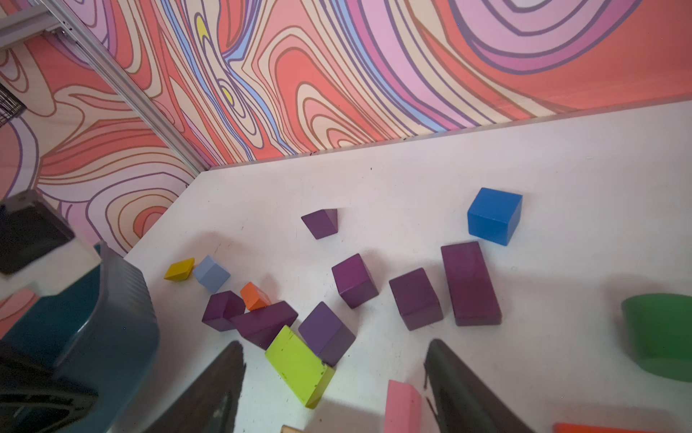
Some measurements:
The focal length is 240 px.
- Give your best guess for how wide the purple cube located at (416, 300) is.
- 0.029 meters
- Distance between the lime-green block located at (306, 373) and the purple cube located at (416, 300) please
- 0.105 meters
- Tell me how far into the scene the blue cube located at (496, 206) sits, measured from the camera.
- 0.198 meters
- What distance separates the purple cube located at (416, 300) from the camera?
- 0.180 meters
